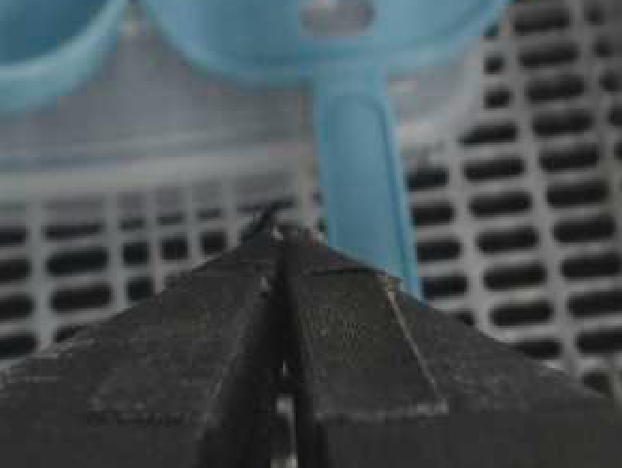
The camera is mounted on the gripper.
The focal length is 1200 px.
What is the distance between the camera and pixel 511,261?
44.4 cm.
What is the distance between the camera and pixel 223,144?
38.1 cm.
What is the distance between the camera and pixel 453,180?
45.2 cm.
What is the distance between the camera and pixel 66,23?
39.4 cm.
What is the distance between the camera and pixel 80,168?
37.9 cm.
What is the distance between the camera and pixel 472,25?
37.2 cm.
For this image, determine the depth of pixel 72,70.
36.0 cm.
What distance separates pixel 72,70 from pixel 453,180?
15.8 cm.
